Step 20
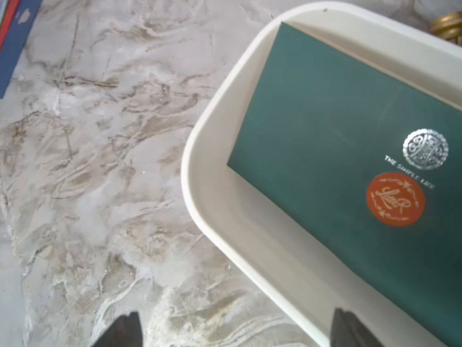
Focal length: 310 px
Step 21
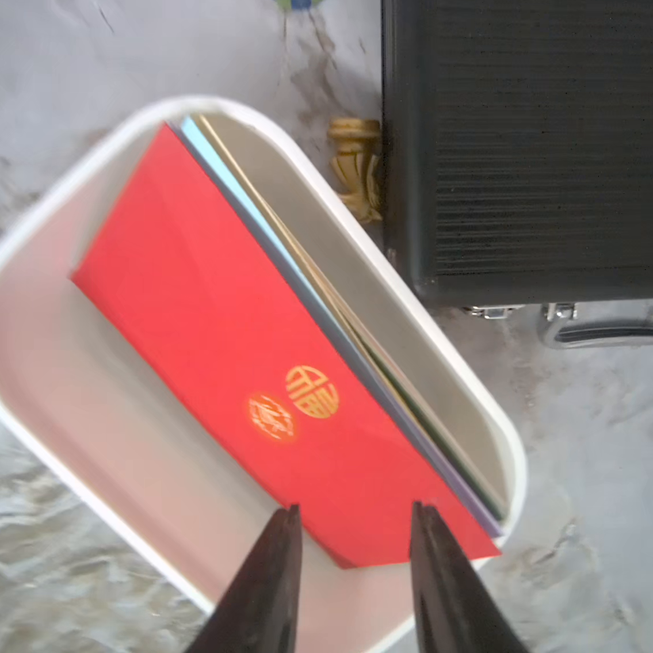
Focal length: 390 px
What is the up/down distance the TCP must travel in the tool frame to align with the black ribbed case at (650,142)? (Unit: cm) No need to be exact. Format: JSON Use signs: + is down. {"down_cm": -7}
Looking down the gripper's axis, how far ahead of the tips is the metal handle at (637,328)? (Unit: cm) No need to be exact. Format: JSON {"estimate_cm": 16}
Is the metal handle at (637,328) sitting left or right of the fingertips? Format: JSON {"estimate": "right"}
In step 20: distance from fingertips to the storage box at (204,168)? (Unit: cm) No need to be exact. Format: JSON {"estimate_cm": 13}
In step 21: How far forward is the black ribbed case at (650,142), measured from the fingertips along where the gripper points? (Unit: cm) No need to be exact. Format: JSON {"estimate_cm": 12}
